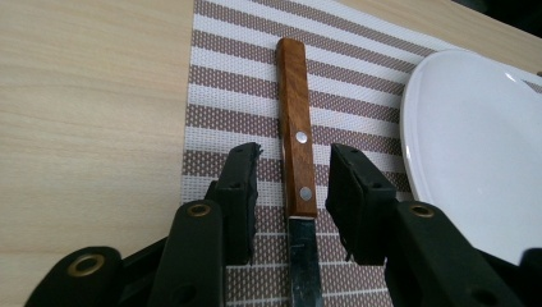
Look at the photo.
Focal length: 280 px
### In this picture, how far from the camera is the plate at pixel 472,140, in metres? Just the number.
0.191

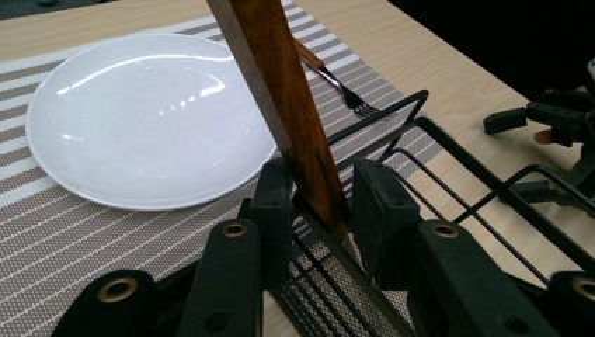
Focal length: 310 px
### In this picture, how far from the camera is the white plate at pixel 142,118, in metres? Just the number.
0.262

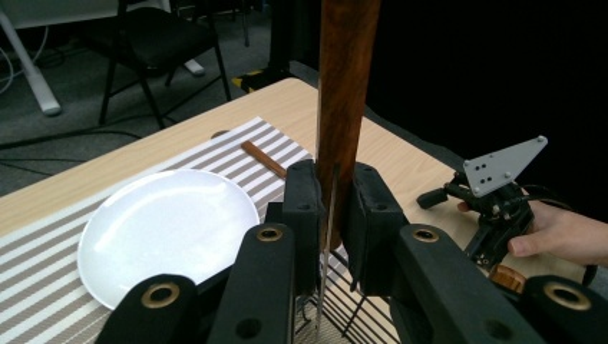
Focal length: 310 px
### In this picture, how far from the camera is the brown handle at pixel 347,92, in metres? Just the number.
0.074

